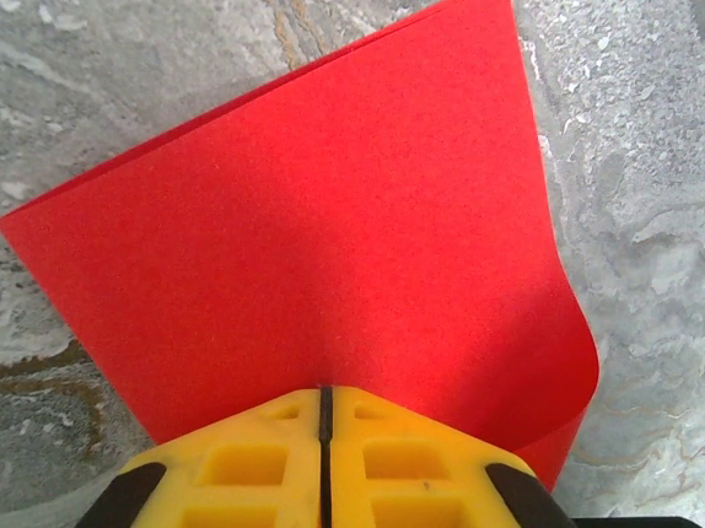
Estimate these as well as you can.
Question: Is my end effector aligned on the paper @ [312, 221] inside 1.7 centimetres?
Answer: no

